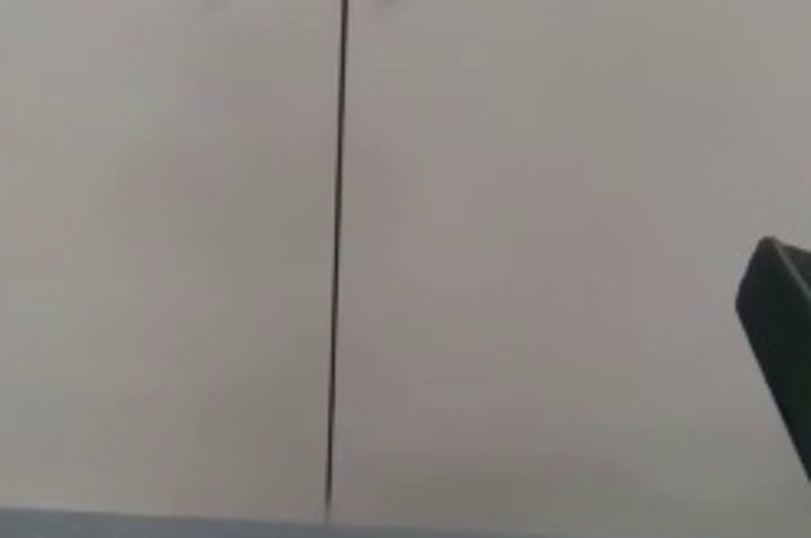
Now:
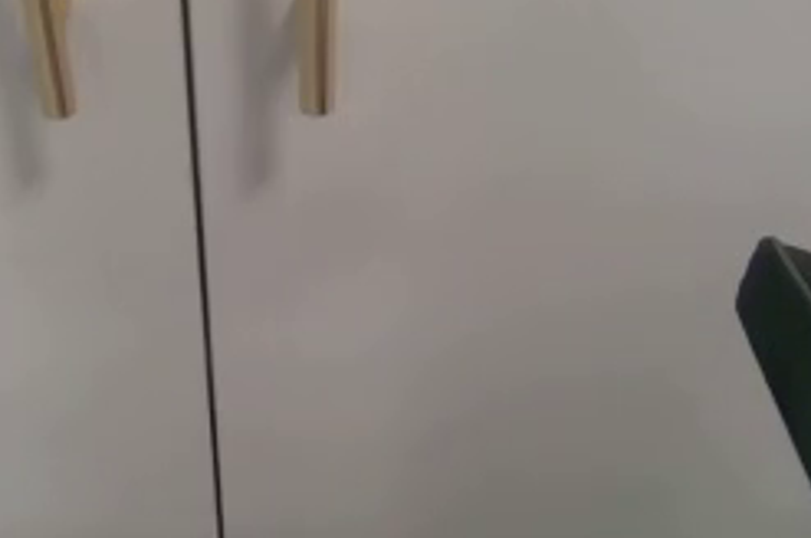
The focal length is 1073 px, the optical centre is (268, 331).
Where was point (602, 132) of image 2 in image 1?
out of view
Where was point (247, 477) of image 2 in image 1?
[362, 254]
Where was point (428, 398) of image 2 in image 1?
[511, 188]
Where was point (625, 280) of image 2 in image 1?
[672, 87]
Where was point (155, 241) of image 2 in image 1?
[312, 30]
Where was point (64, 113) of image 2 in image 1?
out of view
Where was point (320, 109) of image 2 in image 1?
out of view
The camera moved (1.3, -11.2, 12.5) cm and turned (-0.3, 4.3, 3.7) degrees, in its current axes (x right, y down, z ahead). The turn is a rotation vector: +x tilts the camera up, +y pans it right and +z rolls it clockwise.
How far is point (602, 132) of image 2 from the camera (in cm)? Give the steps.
Match in image 1: out of view, so can't triangulate
Depth ≈ 35.6 cm
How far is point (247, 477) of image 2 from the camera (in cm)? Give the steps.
Match in image 1: (362, 254)
Lens distortion: small
With the camera's turn undone = (362, 254) rotated by (0.3, -4.3, -3.7) degrees = (276, 245)
Disparity in y = 245 - 477 = -232 px
Pixels from centre = 245 - 331 = -86 px
Depth = (focal length × move down - pixels from centre × move ahead) / disparity = (1073 × (-11.2) - (-86) × 12.5) / (-232) = (-12017.6 - (-1075)) / (-232) = -10942.6 / (-232) = 47.2 cm
